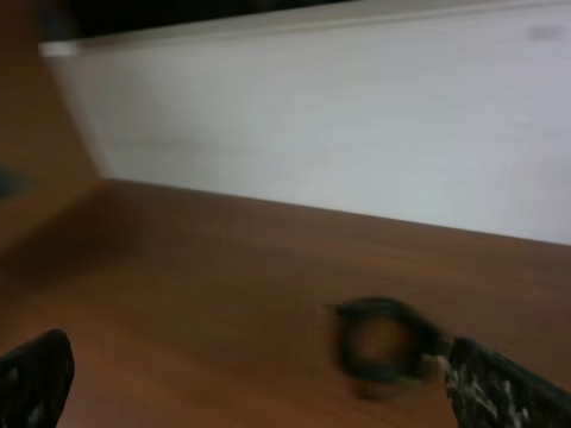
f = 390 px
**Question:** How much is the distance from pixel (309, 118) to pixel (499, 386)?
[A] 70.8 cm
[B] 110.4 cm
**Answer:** [A]

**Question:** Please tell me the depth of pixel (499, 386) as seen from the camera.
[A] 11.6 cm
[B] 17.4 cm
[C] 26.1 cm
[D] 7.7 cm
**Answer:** [D]

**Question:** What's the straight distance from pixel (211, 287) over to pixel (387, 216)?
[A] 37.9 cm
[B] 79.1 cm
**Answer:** [A]

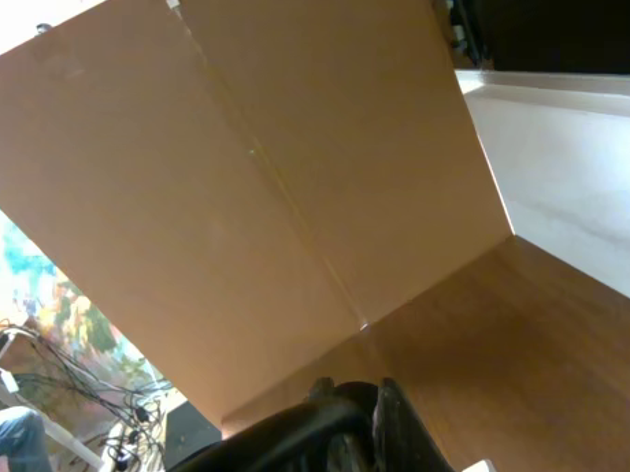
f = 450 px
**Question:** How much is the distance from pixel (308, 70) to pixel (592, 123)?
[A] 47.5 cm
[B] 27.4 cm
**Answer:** [A]

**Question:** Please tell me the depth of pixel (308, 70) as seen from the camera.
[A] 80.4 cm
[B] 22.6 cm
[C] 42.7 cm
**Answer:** [A]

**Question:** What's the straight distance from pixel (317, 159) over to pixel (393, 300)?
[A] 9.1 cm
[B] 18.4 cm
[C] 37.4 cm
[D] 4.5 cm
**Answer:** [C]

